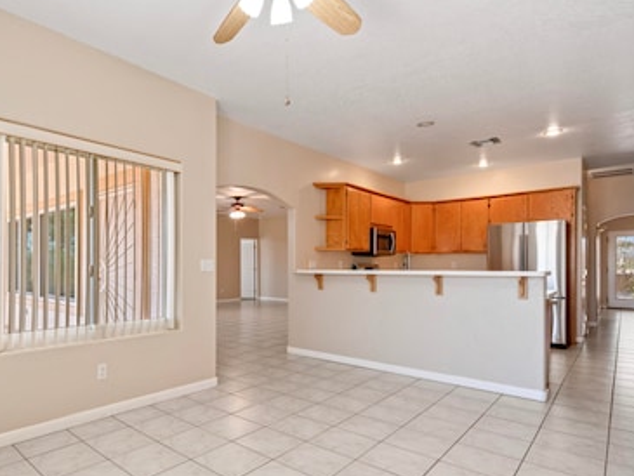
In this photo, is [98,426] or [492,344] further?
[492,344]

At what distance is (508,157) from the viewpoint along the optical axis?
268 inches

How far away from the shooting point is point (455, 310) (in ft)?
14.7

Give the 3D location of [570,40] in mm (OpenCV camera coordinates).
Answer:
(1680, -1352, 3486)

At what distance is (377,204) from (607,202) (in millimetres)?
4658

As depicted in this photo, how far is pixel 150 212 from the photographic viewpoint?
3325 millimetres

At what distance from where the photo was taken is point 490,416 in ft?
11.5

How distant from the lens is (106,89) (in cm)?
298

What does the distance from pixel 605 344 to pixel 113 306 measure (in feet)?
23.5

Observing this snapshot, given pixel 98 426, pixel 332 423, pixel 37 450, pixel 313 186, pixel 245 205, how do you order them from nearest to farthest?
1. pixel 37 450
2. pixel 98 426
3. pixel 332 423
4. pixel 313 186
5. pixel 245 205

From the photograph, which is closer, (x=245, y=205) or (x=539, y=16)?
(x=539, y=16)

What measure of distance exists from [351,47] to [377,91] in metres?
0.91

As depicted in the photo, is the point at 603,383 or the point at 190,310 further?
the point at 603,383

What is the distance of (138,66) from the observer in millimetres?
3236

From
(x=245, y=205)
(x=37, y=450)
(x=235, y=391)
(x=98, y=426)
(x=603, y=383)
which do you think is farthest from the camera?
(x=245, y=205)

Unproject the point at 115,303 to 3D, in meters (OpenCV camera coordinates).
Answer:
(-1.62, 0.52, 2.96)

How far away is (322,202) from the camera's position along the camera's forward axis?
6.28 metres

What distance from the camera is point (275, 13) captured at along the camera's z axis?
210 centimetres

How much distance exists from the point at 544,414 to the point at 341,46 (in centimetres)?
327

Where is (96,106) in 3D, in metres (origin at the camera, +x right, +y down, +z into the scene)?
(-1.68, -0.99, 2.89)

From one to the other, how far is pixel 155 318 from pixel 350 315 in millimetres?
2509

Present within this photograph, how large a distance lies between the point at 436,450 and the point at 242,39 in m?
3.08

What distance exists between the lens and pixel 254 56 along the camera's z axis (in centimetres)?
328
